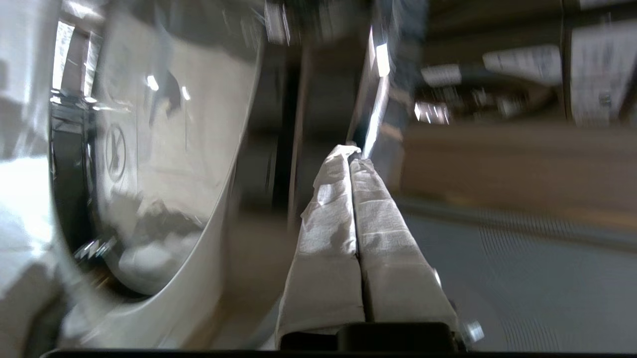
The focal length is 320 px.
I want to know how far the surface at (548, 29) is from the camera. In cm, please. 65.8
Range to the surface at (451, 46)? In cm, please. 78.4
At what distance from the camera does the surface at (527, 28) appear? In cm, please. 67.0
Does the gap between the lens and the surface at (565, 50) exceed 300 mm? Yes
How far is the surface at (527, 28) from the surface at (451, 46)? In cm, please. 16.0
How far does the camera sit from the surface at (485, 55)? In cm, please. 78.0
